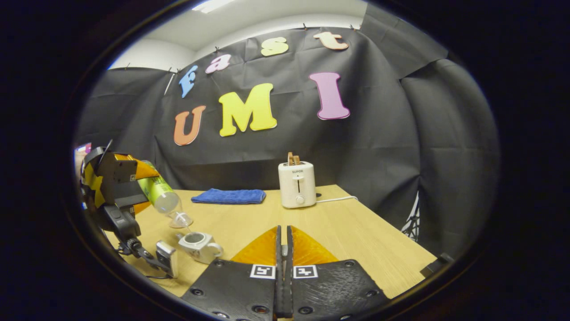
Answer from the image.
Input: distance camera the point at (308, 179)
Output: Close to 18.5 inches.
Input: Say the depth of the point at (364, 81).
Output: Around 21.6 inches.
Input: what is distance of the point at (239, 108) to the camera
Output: Around 29.0 inches.
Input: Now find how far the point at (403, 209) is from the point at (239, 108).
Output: Straight line: 43.8 inches.
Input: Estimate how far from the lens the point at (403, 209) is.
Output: That's 20.3 inches.
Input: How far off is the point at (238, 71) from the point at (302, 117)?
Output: Approximately 24.4 inches.
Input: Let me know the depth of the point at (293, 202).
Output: About 18.6 inches.
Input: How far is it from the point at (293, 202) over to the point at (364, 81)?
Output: The distance is about 30.2 inches.
